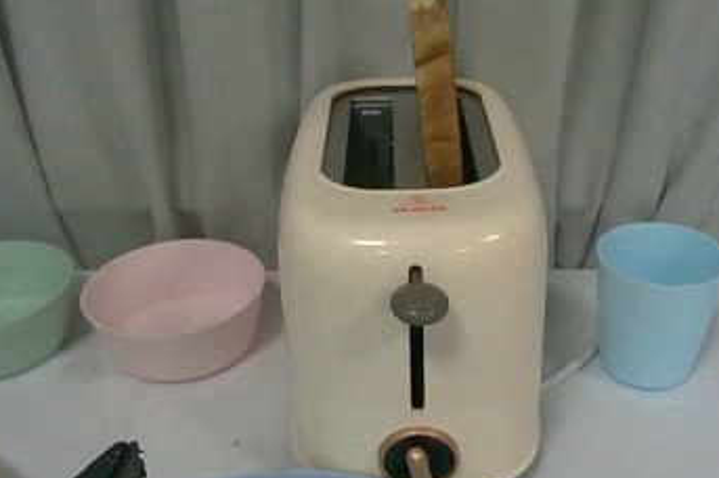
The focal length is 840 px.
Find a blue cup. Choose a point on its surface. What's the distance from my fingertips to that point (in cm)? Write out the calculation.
Where the fingertips would meet: at (448, 447), depth ≈ 10.0 cm
Blue cup: at (663, 317), depth ≈ 47.5 cm
Ahead = object depth - fingertip depth = 47.5 - 10.0 = 37.5 cm
Right of the fingertips ≈ 15.2 cm
Down from the fingertips ≈ 1.0 cm
Distance = √(ahead² + right² + down²) = √(37.5² + 15.2² + 1.0²) = 40.5 cm
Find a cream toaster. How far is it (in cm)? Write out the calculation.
Position in the image: (411, 281)
Opposite edges: (281, 287), (546, 287)
Size in pixels = 546 - 281 = 265 px
True size ≈ 12.1 cm
Distance from the camera = focal length × true size / size in pixels = 840 × 12.1 / 265 = 38.4 cm
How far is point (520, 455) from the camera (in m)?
0.424
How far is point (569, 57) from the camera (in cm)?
50.6
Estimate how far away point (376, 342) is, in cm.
37.4
